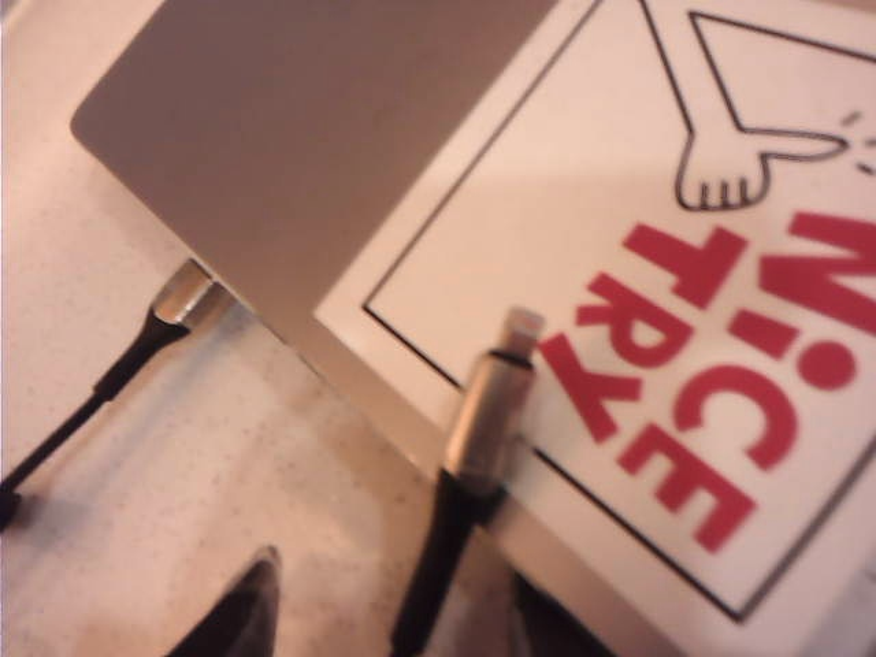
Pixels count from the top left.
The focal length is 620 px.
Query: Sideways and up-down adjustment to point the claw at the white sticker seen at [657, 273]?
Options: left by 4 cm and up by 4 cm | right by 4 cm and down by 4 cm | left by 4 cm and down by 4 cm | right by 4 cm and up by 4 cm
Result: right by 4 cm and up by 4 cm
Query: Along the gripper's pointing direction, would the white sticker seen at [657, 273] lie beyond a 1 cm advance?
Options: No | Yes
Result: Yes
